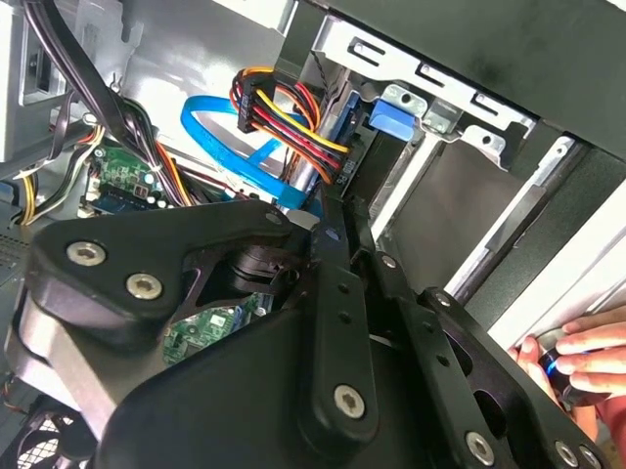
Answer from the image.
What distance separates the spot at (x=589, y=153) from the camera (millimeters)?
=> 137 millimeters
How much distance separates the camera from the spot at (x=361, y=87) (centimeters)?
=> 15.2 centimeters
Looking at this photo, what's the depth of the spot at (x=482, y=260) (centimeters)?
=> 16.5 centimeters
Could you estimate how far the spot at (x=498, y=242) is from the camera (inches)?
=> 6.3 inches
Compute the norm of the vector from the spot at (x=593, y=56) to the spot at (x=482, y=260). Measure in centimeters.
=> 8.2 centimeters
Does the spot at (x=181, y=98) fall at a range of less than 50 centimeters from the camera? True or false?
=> True
